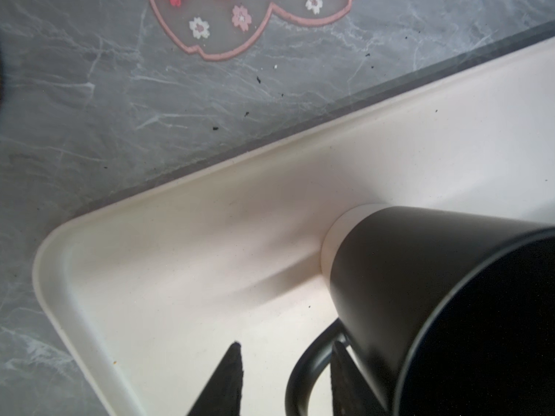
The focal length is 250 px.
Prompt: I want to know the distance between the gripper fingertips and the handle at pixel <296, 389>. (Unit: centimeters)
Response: 1.6 cm

